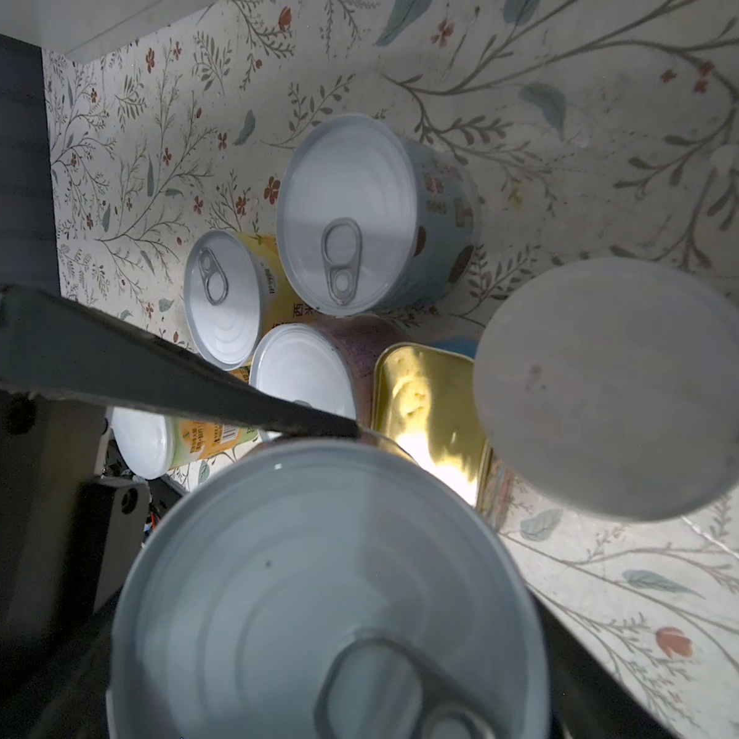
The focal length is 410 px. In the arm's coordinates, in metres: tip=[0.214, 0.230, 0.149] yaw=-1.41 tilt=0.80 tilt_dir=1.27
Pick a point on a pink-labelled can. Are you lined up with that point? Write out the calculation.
Pink-labelled can: at (318, 595)
Spot straight below the gripper: (321, 596)
Offset right in the picture ≈ 0.014 m
Offset up in the picture ≈ 0.015 m
Picture right, in the arm's axes = (cos(yaw), sin(yaw)) = (cos(-1.41), sin(-1.41)) = (0.160, -0.987)
Picture up, in the arm's axes = (-sin(yaw), cos(yaw)) = (0.987, 0.160)
Move = offset right · picture right + offset up · picture up = 0.014 · (0.160, -0.987) + 0.015 · (0.987, 0.160) = (0.017, -0.011) m
New position = tip + move = (0.214, 0.230) + (0.017, -0.011) = (0.231, 0.219) m
Length of the move = √(0.017² + (-0.011)²) = 0.02025 m
Lined up (within 0.02 m)? 0.02025 ≥ 0.02, so no
